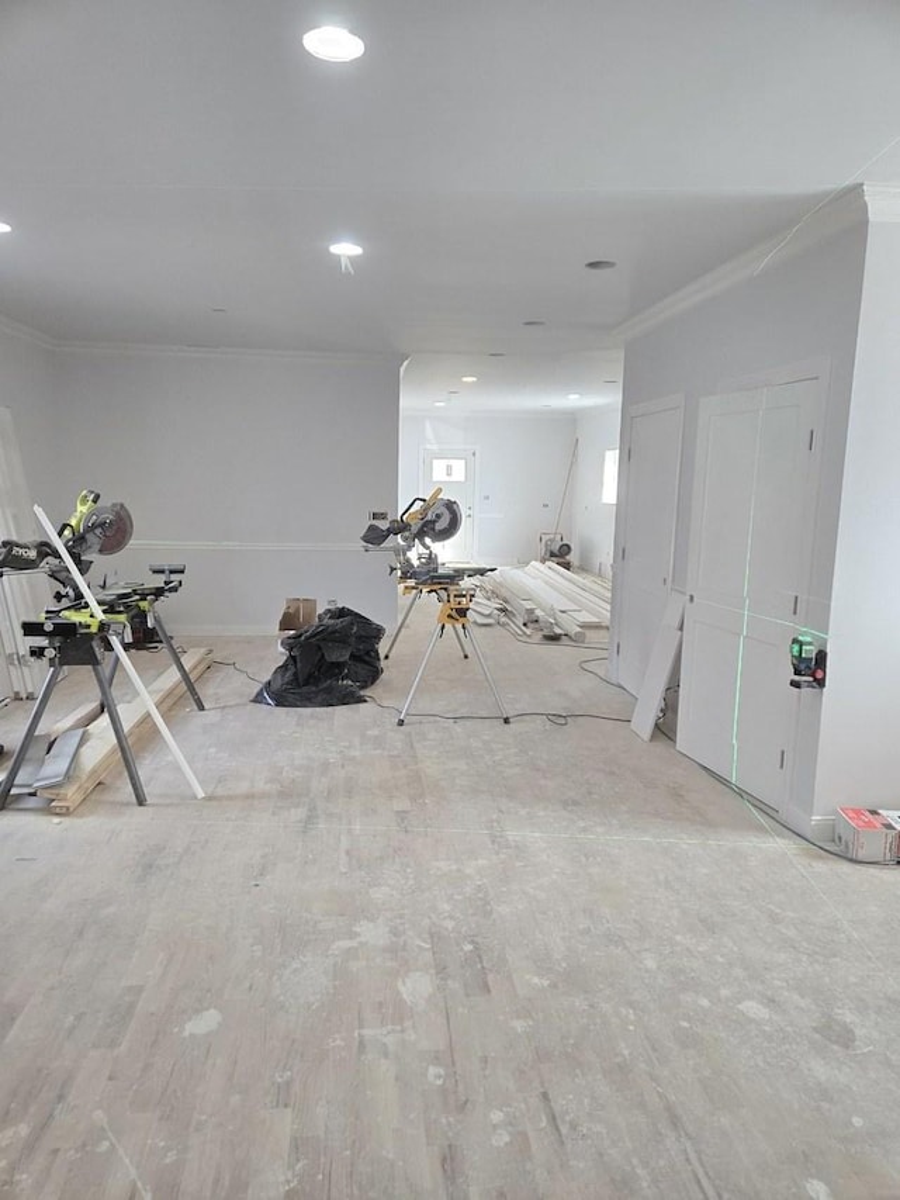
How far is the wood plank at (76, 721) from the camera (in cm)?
429.7
